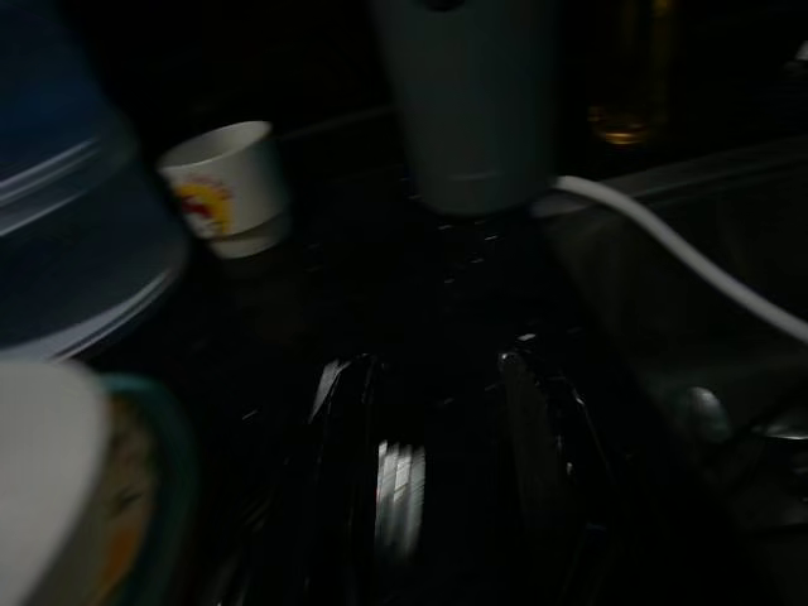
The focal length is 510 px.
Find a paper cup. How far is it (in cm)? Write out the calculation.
Location: (227, 190)
Endpoints: (210, 131), (244, 257)
Span in the image = sqrt((244 - 210)^2 + (257 - 131)^2) = 131 px
Real span ≈ 9.8 cm
Distance from the camera = focal length * real span / span in the image = 510 * 9.8 / 131 = 38.2 cm
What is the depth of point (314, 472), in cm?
7.0
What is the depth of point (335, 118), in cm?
43.7
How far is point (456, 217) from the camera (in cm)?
37.9
